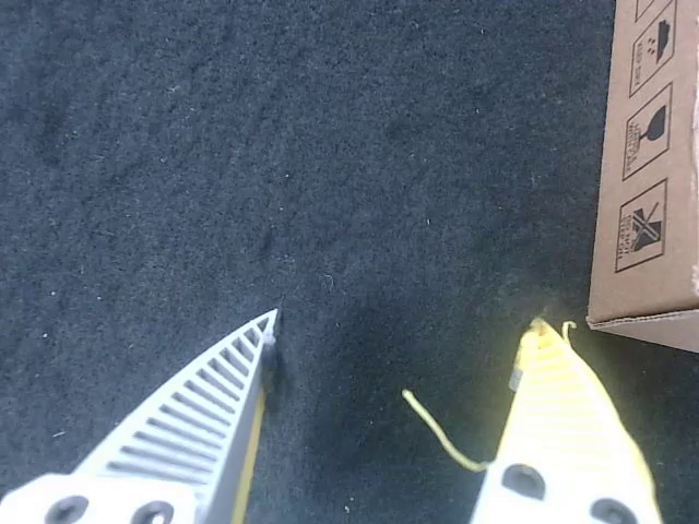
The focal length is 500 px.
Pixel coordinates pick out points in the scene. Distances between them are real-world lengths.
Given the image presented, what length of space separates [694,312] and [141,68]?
0.621ft

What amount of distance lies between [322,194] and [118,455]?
4.39 inches

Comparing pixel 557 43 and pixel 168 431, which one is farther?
pixel 557 43

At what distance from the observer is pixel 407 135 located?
18.1cm

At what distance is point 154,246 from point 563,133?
151 mm

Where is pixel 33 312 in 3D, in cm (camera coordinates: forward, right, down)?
(16.3, -9.9, 1.9)

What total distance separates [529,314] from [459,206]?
0.043m

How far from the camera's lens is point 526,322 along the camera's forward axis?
16.5cm

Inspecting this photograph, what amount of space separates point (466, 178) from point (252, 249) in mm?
79

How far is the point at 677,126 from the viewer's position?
13.4 centimetres

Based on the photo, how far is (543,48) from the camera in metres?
0.190

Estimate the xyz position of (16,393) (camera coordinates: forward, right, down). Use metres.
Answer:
(0.157, -0.101, 0.044)

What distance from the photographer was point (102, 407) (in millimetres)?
157

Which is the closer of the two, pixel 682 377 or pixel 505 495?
pixel 505 495

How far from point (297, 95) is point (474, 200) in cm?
7.5

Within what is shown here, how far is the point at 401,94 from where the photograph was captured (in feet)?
0.606

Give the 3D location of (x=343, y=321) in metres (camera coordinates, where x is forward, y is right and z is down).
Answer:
(0.164, 0.002, 0.022)

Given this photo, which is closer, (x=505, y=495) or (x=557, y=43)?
(x=505, y=495)

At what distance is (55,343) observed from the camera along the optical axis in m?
0.161

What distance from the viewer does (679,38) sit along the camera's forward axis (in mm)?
140

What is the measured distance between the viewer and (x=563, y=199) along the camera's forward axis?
176 mm
